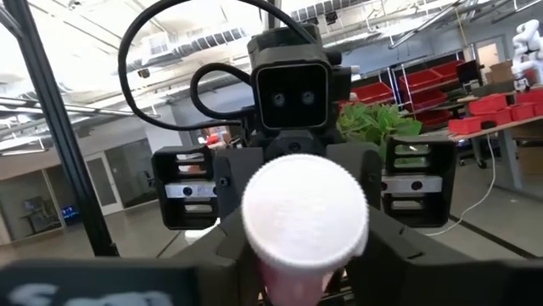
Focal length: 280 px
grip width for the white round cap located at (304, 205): 28 millimeters.
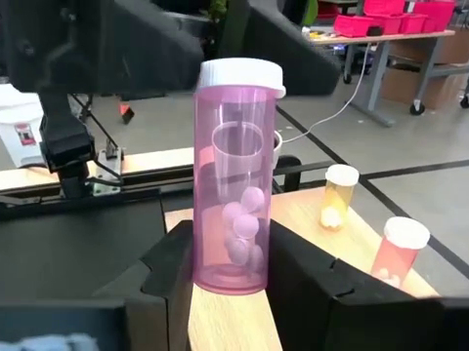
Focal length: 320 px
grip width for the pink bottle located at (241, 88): 22 millimeters.
